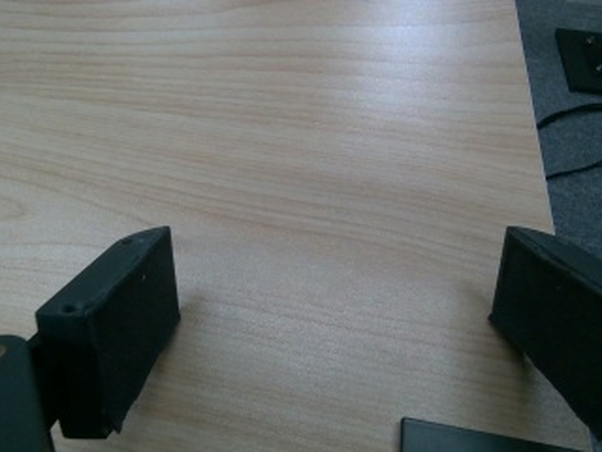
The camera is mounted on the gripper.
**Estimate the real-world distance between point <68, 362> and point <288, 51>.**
13.8 centimetres

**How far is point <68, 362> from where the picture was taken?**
6.1 centimetres

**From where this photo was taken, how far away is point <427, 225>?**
11.7 centimetres

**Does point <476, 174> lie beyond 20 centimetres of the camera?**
no

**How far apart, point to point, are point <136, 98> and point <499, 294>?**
13.3 centimetres

